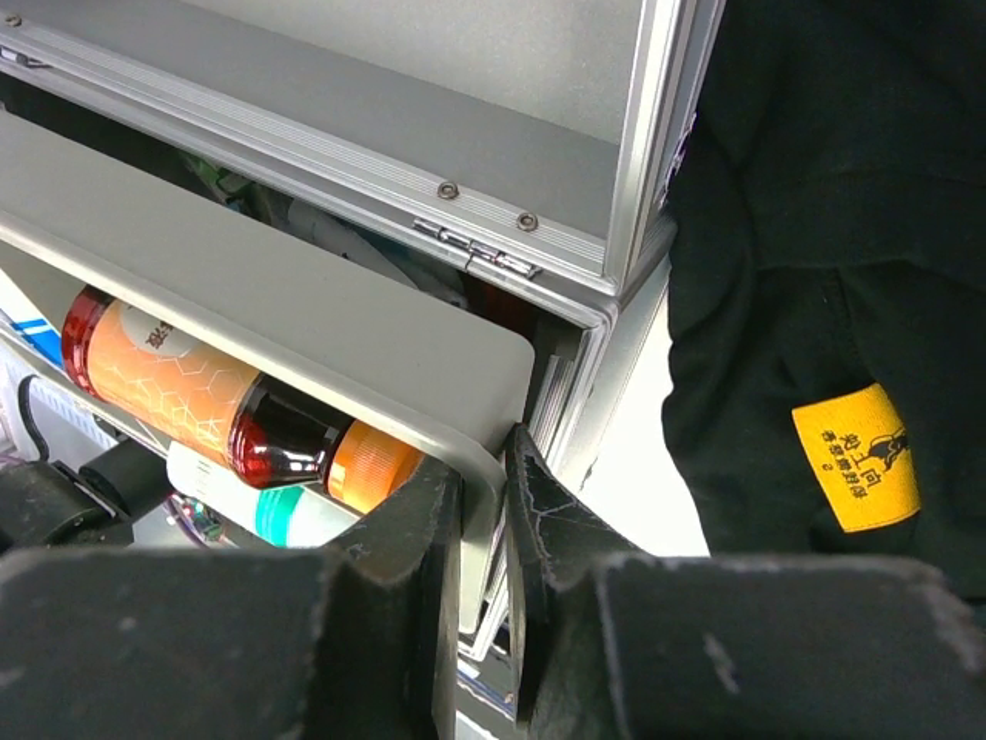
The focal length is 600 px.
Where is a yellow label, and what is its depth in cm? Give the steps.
Position in the image: (854, 435)
Edges: (840, 397), (883, 524)
Size in pixels = √((883 - 840)² + (524 - 397)²) = 134 px
Actual size ≈ 4.5 cm
Distance from the camera = focal length · actual size / size in pixels = 600 · 4.5 / 134 = 20.1 cm
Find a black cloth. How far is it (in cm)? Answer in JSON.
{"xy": [829, 184], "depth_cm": 17.2}
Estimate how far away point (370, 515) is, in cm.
9.1
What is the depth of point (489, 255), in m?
0.14
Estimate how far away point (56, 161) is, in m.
0.15
